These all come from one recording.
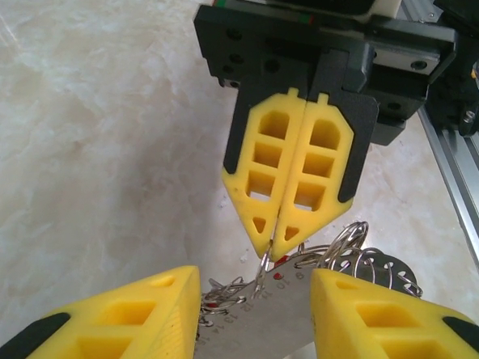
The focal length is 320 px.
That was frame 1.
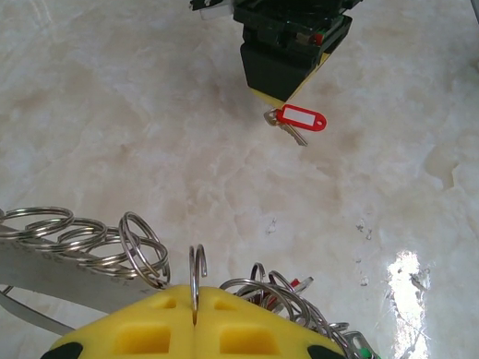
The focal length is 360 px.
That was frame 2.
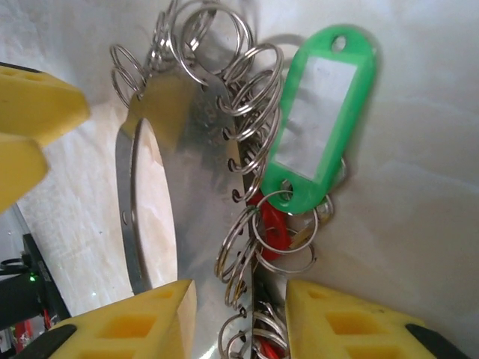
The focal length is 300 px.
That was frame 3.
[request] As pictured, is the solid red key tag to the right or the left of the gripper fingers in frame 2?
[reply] right
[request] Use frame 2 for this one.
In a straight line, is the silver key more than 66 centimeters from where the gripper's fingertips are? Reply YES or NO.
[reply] NO.
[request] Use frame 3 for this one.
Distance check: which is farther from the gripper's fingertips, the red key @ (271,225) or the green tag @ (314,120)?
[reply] green tag
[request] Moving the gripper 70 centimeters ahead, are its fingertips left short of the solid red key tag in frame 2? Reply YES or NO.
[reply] NO.
